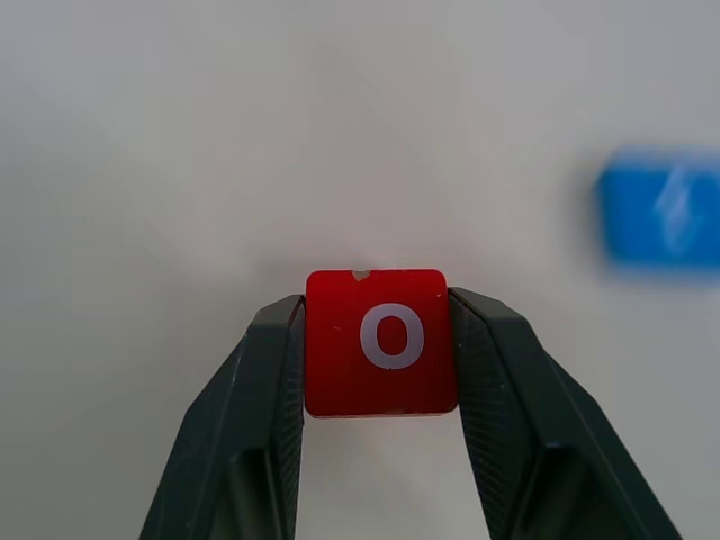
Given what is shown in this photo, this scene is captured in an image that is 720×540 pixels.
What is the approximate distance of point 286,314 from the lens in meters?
0.083

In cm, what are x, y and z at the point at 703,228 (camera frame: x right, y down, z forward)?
(9.6, -1.1, 12.1)

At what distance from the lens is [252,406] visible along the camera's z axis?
6.3cm

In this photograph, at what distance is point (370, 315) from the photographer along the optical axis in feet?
0.311

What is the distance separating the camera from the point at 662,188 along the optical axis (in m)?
0.124

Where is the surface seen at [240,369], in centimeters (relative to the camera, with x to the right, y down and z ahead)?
(-1.8, 1.5, 6.9)

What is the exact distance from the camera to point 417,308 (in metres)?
0.095

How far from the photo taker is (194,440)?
6.1cm

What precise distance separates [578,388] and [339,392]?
4.6 centimetres

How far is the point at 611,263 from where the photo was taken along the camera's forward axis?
129 millimetres

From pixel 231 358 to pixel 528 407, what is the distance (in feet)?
0.150

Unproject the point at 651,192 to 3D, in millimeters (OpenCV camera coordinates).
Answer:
(84, -22, 124)

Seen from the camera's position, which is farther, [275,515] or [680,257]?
[680,257]

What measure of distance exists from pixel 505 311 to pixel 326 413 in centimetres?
4.2

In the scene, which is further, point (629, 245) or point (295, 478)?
point (629, 245)

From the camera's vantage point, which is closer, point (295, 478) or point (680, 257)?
point (295, 478)

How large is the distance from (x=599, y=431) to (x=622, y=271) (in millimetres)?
82

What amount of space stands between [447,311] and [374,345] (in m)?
0.017

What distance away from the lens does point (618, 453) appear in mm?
61

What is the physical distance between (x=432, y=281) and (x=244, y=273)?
0.062 meters

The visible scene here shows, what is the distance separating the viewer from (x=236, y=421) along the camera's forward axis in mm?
62
